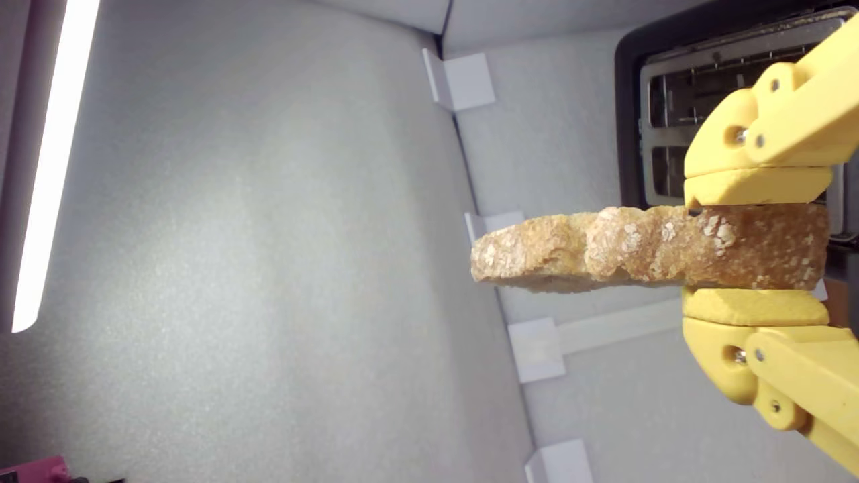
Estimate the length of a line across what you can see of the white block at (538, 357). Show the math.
Real size: about 8.0 cm
Edge pixels: (530, 321), (543, 378)
Size in the image = sqrt((543 - 530)^2 + (378 - 321)^2) = 58 px
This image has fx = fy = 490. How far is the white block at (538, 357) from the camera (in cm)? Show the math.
Distance from the camera = focal length * real size / size in the image = 490 * 8.0 / 58 = 67.6 cm
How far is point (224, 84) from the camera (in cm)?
47.1
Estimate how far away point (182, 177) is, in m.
0.418
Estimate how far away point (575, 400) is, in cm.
68.3
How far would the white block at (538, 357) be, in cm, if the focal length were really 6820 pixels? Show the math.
Distance from the camera = focal length * real size / size in the image = 6820 * 8.0 / 58 = 940.7 cm
